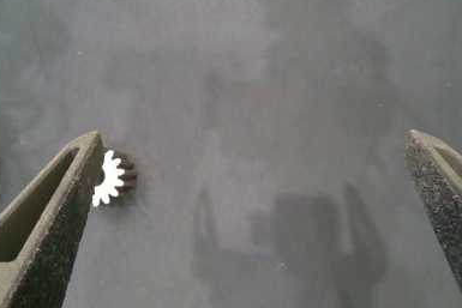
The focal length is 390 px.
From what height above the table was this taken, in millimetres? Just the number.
279
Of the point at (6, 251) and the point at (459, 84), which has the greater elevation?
point at (6, 251)
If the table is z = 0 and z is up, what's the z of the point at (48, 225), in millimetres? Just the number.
199
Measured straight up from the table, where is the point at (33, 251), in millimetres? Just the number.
206
